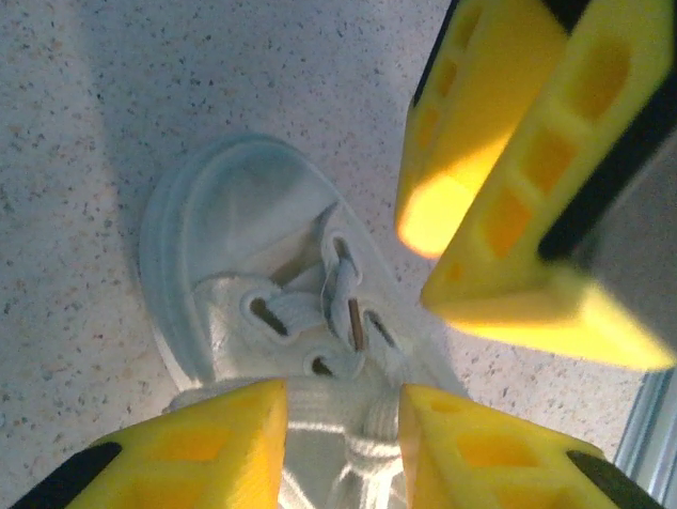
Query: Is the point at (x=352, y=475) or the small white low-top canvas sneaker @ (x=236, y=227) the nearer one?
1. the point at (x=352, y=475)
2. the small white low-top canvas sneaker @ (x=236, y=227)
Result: 1
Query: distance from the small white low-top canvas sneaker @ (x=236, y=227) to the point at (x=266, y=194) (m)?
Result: 0.017 metres
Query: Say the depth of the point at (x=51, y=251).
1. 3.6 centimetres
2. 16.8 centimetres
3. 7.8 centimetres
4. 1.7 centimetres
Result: 2
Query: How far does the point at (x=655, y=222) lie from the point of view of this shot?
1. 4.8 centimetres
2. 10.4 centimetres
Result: 1
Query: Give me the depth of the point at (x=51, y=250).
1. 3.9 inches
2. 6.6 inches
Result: 2
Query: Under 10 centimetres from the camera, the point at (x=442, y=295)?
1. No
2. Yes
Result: 2
